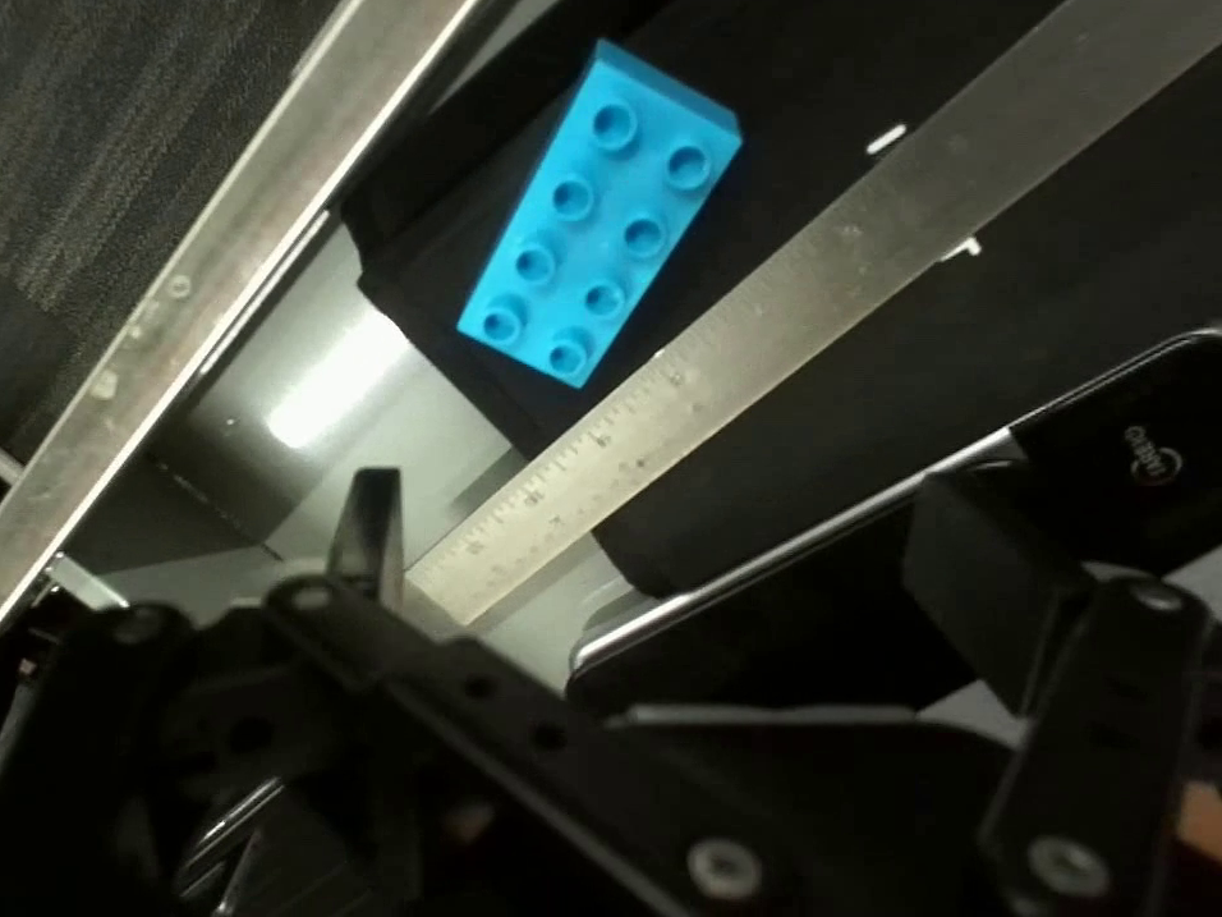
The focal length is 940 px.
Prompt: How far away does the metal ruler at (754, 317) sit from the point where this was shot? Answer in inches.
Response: The metal ruler at (754, 317) sits about 8.7 in away.

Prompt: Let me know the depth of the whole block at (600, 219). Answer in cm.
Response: Roughly 20.3 cm.

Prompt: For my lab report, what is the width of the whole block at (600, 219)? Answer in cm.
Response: 3.4 cm, roughly.

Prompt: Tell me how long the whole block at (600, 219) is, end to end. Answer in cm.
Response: Around 6.9 cm long.

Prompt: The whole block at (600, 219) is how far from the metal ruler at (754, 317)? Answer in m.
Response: 0.047 m

